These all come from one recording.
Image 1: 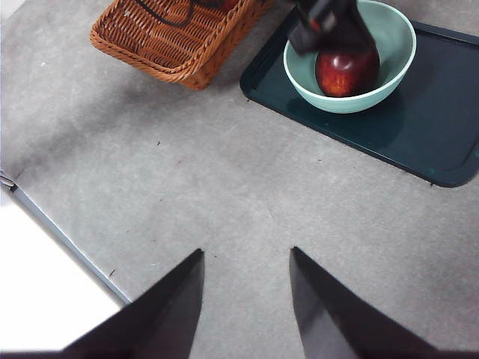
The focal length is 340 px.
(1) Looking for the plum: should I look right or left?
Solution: Right.
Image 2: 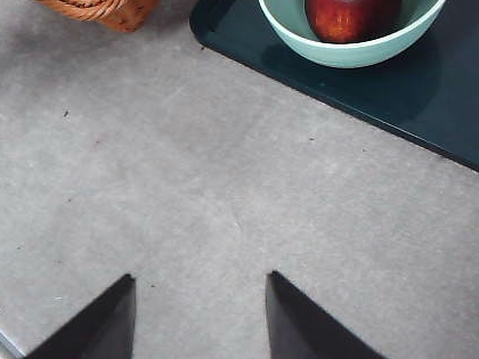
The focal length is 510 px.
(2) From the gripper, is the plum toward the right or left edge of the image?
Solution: Right.
